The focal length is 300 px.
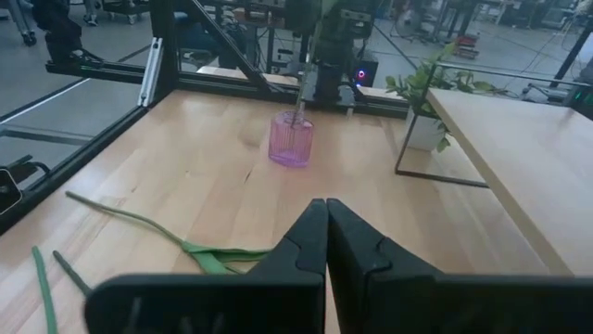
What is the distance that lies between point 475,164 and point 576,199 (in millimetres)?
72

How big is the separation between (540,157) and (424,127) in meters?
0.26

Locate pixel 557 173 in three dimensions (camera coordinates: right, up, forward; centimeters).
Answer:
(22.0, -0.7, 25.0)

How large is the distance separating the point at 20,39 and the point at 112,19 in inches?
44.56

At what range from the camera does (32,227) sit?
0.32 meters

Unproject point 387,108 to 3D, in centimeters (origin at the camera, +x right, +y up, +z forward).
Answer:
(20.6, 12.7, 66.8)

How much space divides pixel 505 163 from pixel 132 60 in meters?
3.29

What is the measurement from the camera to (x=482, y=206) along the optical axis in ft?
1.46

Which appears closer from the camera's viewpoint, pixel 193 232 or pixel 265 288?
pixel 265 288

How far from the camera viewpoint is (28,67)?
2552 mm

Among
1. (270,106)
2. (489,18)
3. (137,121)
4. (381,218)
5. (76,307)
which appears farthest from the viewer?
(489,18)

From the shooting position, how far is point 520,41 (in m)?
3.62

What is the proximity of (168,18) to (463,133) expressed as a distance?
0.57 metres

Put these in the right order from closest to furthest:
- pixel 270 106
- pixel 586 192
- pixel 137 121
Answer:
pixel 586 192 → pixel 137 121 → pixel 270 106

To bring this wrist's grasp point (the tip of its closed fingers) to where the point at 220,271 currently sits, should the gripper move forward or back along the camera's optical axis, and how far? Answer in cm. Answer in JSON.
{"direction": "forward", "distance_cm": 18.4}

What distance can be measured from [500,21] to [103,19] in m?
4.96

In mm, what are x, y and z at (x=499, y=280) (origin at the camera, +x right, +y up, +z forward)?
(24, -13, 34)

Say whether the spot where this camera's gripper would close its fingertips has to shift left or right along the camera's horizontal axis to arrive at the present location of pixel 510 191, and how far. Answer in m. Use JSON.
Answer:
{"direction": "right", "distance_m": 0.150}

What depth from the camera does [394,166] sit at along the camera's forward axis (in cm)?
50.7

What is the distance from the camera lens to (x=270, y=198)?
1.332ft

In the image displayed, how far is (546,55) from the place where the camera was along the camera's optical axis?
11.608 ft

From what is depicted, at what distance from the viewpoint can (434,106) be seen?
38.4cm

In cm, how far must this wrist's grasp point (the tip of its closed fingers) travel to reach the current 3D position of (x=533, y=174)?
22.9

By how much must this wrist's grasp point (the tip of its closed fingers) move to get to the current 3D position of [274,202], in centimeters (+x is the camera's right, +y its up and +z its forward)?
(-3.7, -3.1, 28.9)

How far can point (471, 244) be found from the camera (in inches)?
14.82

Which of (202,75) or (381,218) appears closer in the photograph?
(381,218)
